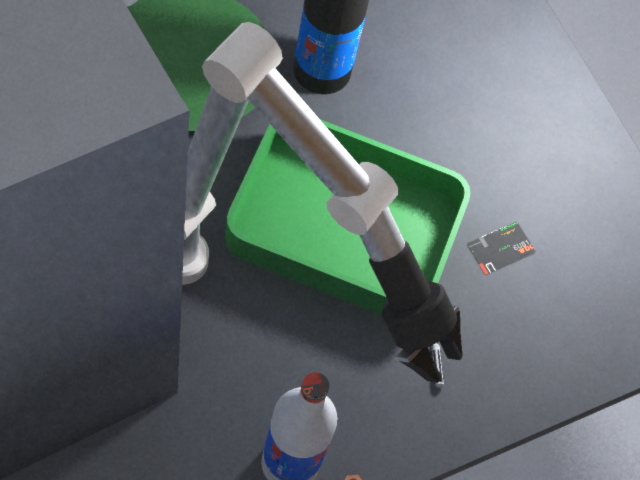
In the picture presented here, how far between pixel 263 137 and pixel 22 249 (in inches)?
28.89

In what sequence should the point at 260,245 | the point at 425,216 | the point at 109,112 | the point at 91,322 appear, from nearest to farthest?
the point at 109,112, the point at 91,322, the point at 260,245, the point at 425,216

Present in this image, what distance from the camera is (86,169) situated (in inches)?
42.28

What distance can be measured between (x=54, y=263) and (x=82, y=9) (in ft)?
0.775

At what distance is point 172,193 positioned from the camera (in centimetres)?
119.7

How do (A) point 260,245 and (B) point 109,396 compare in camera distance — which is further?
(A) point 260,245

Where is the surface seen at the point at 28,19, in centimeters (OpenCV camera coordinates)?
(-24.6, -18.6, 110.1)

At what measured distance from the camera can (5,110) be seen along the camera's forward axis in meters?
1.061

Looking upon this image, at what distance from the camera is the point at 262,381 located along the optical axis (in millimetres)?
1739

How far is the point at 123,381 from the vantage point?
156.9 centimetres

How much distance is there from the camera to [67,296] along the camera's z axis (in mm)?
1271

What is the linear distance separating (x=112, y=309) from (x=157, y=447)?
380mm

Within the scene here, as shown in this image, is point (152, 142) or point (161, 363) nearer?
point (152, 142)

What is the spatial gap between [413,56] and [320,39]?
0.222 meters

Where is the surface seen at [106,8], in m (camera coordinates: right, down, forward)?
(-0.182, -0.198, 1.115)

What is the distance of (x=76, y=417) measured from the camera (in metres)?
1.591

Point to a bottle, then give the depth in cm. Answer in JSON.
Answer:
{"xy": [300, 431], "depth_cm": 149.3}

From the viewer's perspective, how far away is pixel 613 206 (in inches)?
75.48
